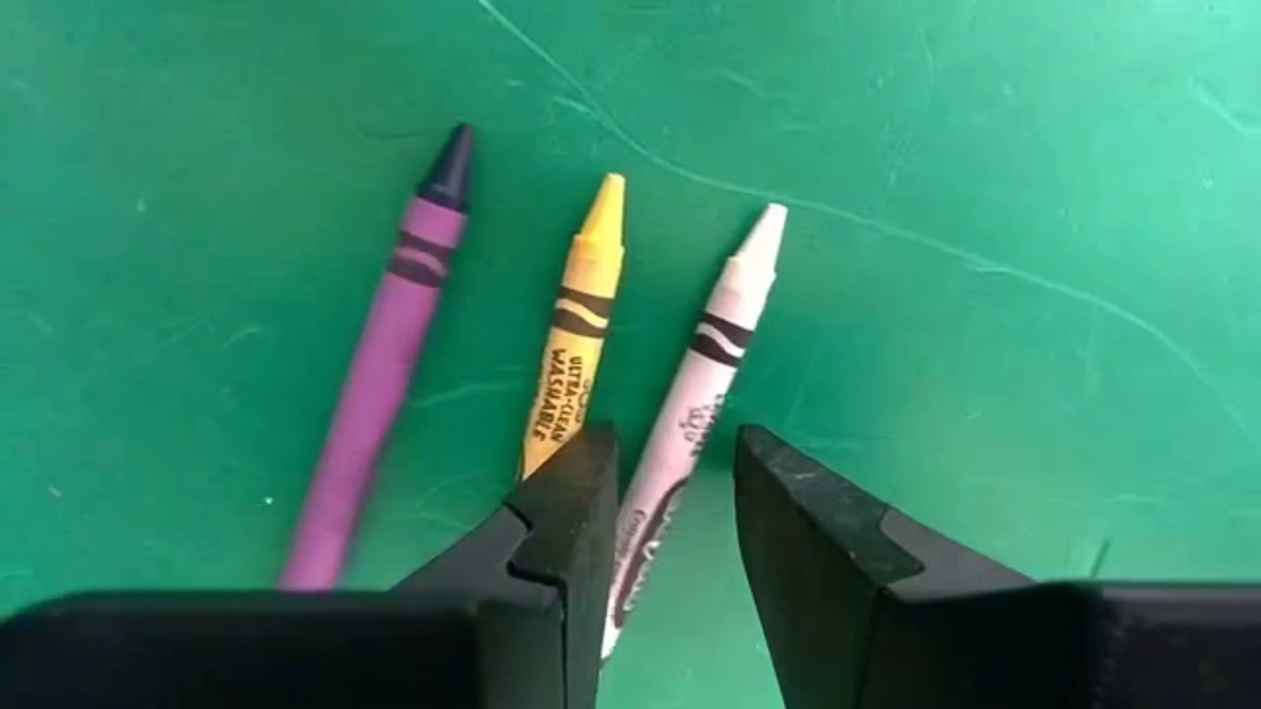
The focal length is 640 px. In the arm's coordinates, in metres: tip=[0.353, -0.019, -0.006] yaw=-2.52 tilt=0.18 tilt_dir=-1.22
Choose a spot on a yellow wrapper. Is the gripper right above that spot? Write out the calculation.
Yellow wrapper: pixel (566, 375)
Where the gripper would land: (689, 459)
Offset right in the image ≈ -0.021 m
Offset up in the image ≈ 0.016 m
Image right, in the arm's axes = (cos(yaw), sin(yaw)) = (cos(-2.52), sin(-2.52)) = (-0.813, -0.582)
Image up, in the arm's axes = (-sin(yaw), cos(yaw)) = (0.582, -0.813)
Move = offset right · image right + offset up · image up = -0.021 · (-0.813, -0.582) + 0.016 · (0.582, -0.813) = (0.026, -0.001) m
New position = tip + move = (0.353, -0.019) + (0.026, -0.001) = (0.379, -0.020) m
Length of the move = √(0.026² + (-0.001)²) = 0.026 m
Lined up (within 0.02 m)? 0.026 ≥ 0.02, so no
